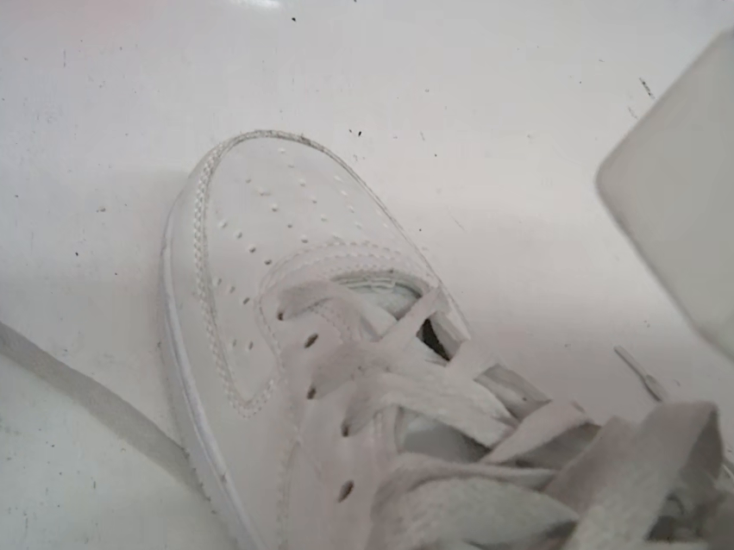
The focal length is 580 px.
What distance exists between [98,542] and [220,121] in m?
0.18

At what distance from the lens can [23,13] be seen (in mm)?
284

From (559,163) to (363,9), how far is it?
0.15 m

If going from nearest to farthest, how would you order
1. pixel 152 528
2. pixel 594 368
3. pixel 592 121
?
pixel 152 528
pixel 594 368
pixel 592 121

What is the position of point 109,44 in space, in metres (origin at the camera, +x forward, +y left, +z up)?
(0.290, 0.119, 0.097)

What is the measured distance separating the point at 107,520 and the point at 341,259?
0.328 ft

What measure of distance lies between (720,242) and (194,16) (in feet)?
1.02

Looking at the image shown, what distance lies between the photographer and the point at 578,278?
0.30 m

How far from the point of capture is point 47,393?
18.1 centimetres

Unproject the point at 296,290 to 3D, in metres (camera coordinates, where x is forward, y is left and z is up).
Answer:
(0.150, 0.018, -0.005)

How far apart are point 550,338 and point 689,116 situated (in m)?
0.21

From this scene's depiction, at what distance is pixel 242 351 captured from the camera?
0.15 meters

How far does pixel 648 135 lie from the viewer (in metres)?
0.07

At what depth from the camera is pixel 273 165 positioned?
0.19 m

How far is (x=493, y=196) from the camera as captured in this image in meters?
0.32

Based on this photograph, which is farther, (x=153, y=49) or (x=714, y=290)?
(x=153, y=49)

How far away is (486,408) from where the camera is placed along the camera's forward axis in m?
0.10

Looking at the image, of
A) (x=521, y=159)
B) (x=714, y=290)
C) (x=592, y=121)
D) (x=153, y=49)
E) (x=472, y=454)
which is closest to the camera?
(x=714, y=290)

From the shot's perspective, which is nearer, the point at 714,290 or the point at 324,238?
the point at 714,290

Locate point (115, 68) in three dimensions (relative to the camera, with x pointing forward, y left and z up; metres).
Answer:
(0.281, 0.114, 0.084)

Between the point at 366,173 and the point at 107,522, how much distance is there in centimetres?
18.8

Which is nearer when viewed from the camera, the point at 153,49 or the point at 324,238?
the point at 324,238

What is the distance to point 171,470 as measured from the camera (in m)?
0.18
